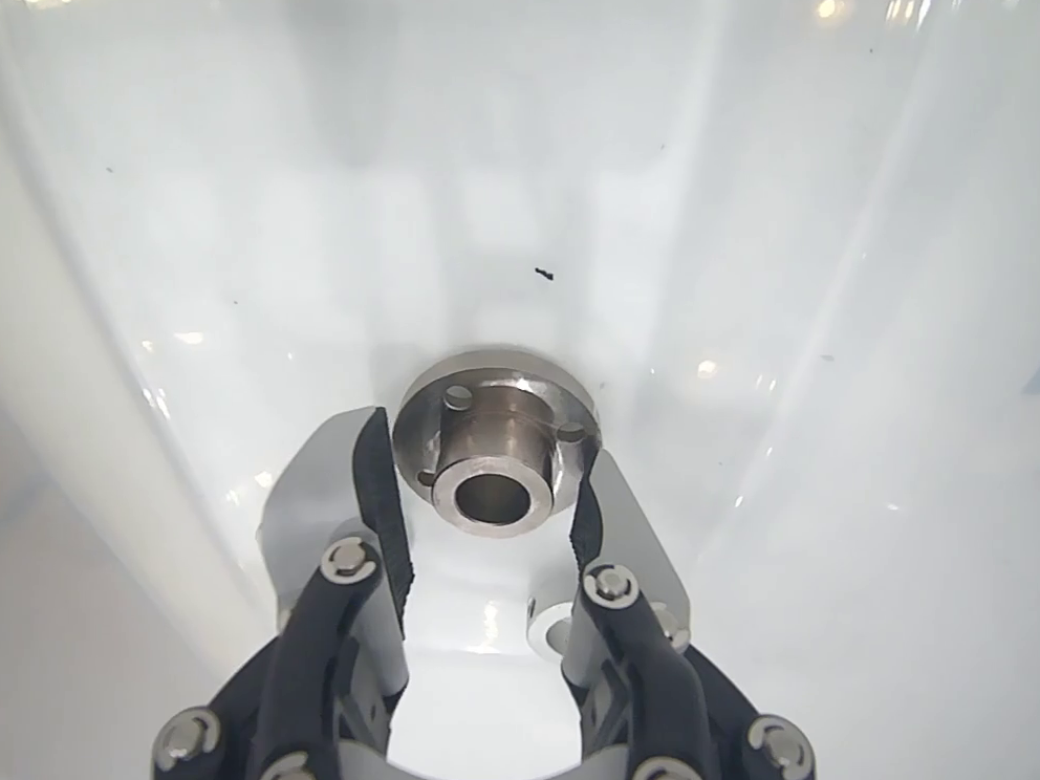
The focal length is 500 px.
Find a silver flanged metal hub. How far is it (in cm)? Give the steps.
Location: (490, 449)
Edge pixels: (457, 528), (529, 352)
Size in pixels = √((529 - 457)² + (528 - 352)²) = 190 px
Actual size ≈ 4.8 cm
Distance from the camera = focal length × actual size / size in pixels = 500 × 4.8 / 190 = 12.6 cm
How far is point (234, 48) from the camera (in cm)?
8.7
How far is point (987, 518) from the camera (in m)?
0.146
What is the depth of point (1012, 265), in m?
0.098
